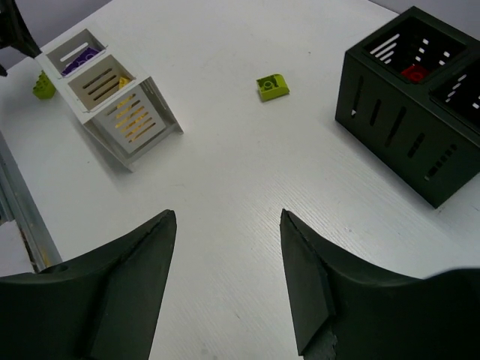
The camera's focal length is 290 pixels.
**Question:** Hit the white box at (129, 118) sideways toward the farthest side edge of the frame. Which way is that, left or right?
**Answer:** right

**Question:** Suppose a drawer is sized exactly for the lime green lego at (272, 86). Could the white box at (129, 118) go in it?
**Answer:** no

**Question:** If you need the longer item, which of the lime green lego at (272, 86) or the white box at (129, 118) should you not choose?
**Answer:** the lime green lego

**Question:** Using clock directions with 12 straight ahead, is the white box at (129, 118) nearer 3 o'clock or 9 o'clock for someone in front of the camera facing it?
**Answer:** 3 o'clock

